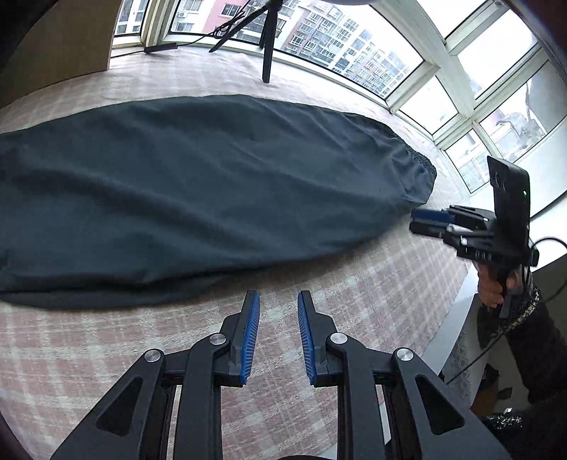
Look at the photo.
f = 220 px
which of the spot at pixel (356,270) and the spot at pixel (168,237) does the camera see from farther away The spot at pixel (356,270)
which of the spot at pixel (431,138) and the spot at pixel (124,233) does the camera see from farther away The spot at pixel (431,138)
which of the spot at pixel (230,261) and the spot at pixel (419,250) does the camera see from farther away The spot at pixel (419,250)
